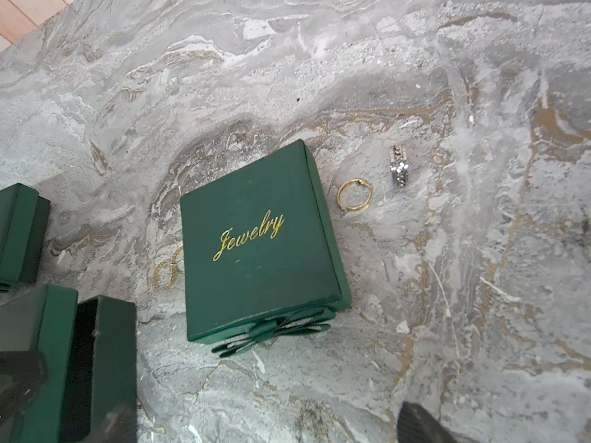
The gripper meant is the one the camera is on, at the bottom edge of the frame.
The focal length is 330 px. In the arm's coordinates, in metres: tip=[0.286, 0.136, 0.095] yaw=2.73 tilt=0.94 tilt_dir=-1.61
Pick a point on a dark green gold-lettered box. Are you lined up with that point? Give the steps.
Dark green gold-lettered box: at (265, 275)
Where the gripper would land if lowered vertically: (347, 407)
Offset right in the picture ~ -0.028 m
Offset up in the picture ~ 0.057 m
Picture right, in the arm's axes = (cos(yaw), sin(yaw)) = (cos(2.73), sin(2.73)) = (-0.916, 0.400)
Picture up, in the arm's axes = (-sin(yaw), cos(yaw)) = (-0.400, -0.916)
Move = offset right * picture right + offset up * picture up = -0.028 * (-0.916, 0.400) + 0.057 * (-0.400, -0.916) = (0.003, -0.063) m
Target = tip + move = (0.286, 0.136) + (0.003, -0.063) = (0.289, 0.073) m
Distance to move = sqrt(0.003**2 + (-0.063)**2) = 0.063 m
Lined up (within 0.02 m)? 0.063 >= 0.02, so no
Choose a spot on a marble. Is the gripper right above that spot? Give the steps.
Marble: at (554, 271)
Where the gripper would land if lowered vertically: (347, 407)
Offset right in the picture ~ 0.097 m
Offset up in the picture ~ 0.054 m
Picture right, in the arm's axes = (cos(yaw), sin(yaw)) = (cos(2.73), sin(2.73)) = (-0.916, 0.400)
Picture up, in the arm's axes = (-sin(yaw), cos(yaw)) = (-0.400, -0.916)
Move = offset right * picture right + offset up * picture up = 0.097 * (-0.916, 0.400) + 0.054 * (-0.400, -0.916) = (-0.110, -0.011) m
Target = tip + move = (0.286, 0.136) + (-0.110, -0.011) = (0.176, 0.125) m
Distance to move = sqrt((-0.110)**2 + (-0.011)**2) = 0.111 m
Lined up (within 0.02 m)? 0.111 >= 0.02, so no
